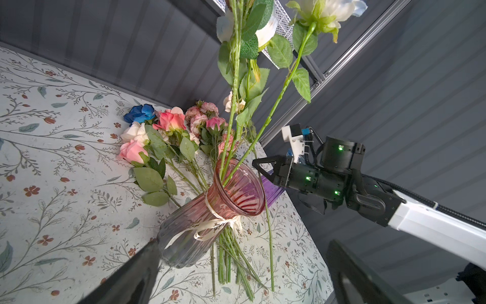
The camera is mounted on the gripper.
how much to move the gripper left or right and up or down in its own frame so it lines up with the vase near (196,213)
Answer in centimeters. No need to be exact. 7 cm to the left, 11 cm down
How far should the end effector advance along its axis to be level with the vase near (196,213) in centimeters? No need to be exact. ~14 cm
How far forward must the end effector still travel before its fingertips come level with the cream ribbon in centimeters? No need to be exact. ~12 cm
